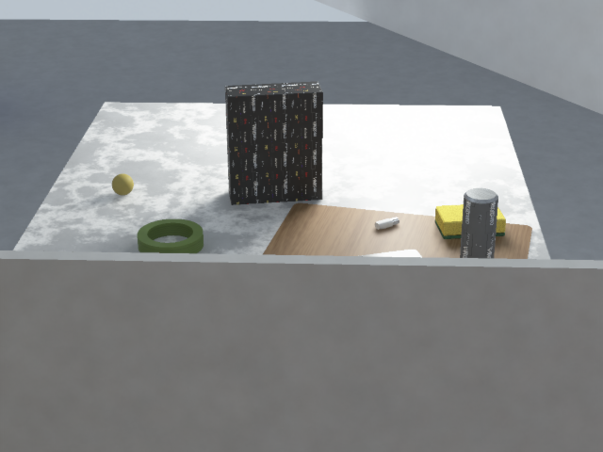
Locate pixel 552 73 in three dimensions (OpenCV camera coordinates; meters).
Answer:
(1.140, -0.691, 5.135)

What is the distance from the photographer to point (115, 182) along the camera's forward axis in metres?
2.050

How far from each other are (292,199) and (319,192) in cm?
5.1

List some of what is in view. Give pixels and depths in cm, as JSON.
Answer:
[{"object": "box", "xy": [274, 142], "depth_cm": 198.8}]

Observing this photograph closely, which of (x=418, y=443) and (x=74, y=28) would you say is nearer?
(x=418, y=443)

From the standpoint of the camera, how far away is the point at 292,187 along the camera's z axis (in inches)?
79.92

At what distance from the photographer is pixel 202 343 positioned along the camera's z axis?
128.1 centimetres

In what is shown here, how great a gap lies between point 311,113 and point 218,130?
1.453 ft

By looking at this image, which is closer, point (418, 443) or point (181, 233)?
point (418, 443)

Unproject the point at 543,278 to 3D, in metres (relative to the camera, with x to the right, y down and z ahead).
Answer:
(0.262, 0.057, 1.225)

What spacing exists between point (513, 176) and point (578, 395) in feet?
2.965

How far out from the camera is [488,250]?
1.749 metres

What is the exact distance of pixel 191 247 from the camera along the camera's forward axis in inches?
72.51

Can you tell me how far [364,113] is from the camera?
8.077 feet

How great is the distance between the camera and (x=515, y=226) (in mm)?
1938

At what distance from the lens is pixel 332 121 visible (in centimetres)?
241.5

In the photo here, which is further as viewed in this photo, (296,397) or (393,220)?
(393,220)

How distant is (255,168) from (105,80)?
139.65 inches
